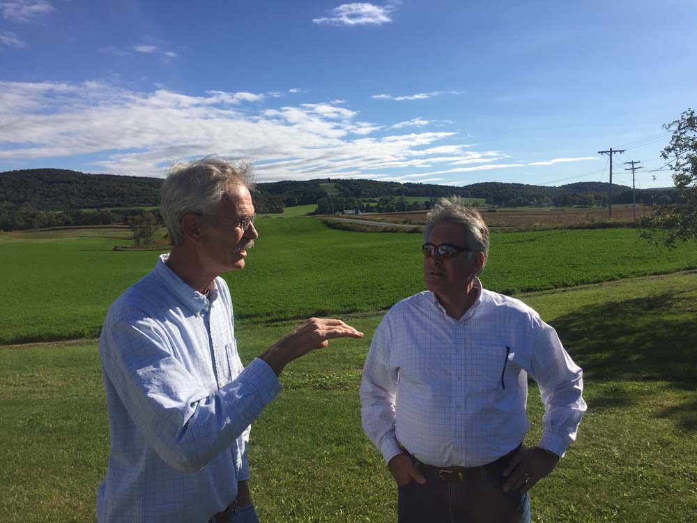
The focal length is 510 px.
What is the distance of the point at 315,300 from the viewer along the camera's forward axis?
26297 mm

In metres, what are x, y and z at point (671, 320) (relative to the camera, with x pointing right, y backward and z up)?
(9.26, -14.57, -1.69)

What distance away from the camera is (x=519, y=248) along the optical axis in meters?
38.7

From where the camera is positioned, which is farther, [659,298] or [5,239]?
[5,239]

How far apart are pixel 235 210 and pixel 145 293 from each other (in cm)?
51

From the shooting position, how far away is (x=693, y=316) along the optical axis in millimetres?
14609

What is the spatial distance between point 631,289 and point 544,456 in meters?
21.8

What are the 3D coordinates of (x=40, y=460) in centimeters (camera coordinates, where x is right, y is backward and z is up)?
(-356, -586, -229)

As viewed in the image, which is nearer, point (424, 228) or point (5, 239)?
point (424, 228)

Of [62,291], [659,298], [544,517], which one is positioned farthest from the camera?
[62,291]

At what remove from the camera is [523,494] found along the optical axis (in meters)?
2.50

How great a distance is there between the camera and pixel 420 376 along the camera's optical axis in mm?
2566

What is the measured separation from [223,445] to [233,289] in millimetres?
30115

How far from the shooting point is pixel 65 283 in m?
36.4

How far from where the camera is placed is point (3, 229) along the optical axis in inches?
3113

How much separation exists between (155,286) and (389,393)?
4.93 ft

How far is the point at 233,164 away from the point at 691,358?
11.7 meters

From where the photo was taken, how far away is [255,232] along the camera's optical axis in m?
2.31

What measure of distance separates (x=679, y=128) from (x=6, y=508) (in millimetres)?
19643

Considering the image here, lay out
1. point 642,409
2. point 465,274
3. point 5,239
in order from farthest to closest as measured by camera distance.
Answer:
point 5,239
point 642,409
point 465,274

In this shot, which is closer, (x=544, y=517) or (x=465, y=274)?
(x=465, y=274)

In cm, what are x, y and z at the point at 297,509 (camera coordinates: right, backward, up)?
(-46, -461, -225)

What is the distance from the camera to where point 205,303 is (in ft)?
7.18
